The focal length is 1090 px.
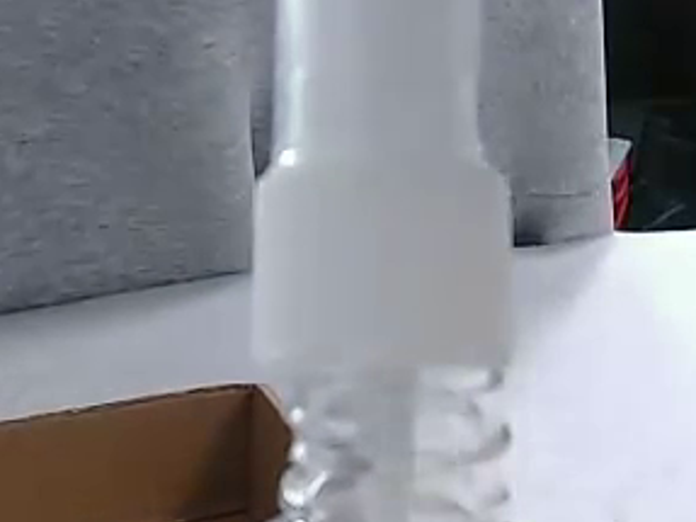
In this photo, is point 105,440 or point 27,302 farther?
point 27,302

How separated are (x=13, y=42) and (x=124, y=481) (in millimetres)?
213

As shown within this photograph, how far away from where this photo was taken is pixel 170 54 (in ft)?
1.780

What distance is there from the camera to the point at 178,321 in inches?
22.83

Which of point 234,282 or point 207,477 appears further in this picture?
point 234,282

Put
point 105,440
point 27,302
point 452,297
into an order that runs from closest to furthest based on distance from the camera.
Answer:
point 452,297
point 105,440
point 27,302

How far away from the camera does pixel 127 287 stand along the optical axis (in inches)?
23.73

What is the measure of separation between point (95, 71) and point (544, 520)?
0.293 meters

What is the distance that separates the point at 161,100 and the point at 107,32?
43 mm

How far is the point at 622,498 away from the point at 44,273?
315mm

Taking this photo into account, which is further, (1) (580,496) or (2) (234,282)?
(2) (234,282)

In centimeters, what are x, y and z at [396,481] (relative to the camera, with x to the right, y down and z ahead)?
(0.6, 2.6, 12.7)

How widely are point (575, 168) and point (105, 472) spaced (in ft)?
1.189

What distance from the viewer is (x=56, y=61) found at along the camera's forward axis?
52.1 cm

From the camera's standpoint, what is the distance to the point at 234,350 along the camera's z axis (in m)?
0.553

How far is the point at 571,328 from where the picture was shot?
0.585 m

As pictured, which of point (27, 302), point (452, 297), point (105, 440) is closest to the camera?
point (452, 297)

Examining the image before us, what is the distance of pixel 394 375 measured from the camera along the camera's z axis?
12.5 centimetres

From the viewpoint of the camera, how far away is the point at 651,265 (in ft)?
2.182

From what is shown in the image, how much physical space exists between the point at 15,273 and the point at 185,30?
15.2 centimetres

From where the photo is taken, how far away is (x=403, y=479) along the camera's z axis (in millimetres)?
127

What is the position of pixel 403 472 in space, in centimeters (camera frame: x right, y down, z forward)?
(0.7, 2.5, 12.7)

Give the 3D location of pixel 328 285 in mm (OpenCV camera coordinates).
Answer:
(-2, 3, 126)
